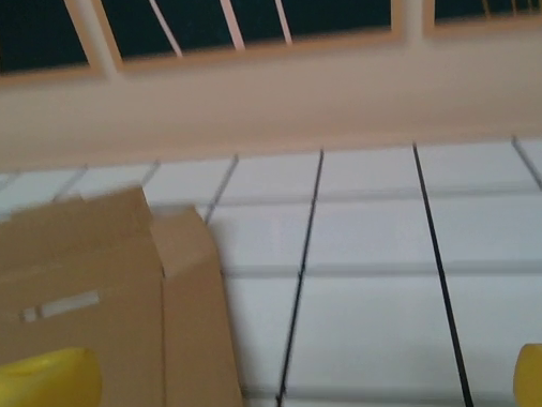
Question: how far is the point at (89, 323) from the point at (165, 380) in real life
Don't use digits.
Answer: nine centimetres

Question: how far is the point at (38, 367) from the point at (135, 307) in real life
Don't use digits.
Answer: twenty-four centimetres

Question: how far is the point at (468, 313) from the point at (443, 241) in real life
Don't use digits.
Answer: seven centimetres

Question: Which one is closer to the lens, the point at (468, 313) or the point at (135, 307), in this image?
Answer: the point at (468, 313)

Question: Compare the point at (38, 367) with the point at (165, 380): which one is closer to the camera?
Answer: the point at (38, 367)

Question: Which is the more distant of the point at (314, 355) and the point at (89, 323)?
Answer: the point at (89, 323)

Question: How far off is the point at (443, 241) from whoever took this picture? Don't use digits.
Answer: thirty-one centimetres

